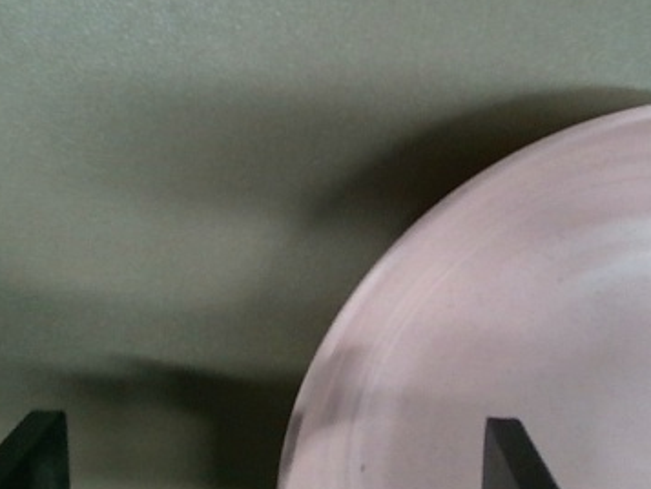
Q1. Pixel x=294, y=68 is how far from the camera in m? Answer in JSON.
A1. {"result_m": 0.168}

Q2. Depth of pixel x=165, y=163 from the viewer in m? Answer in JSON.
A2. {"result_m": 0.173}

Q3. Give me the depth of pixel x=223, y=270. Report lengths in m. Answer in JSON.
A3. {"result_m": 0.180}

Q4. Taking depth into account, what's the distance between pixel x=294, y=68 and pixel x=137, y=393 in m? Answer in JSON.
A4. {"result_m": 0.093}

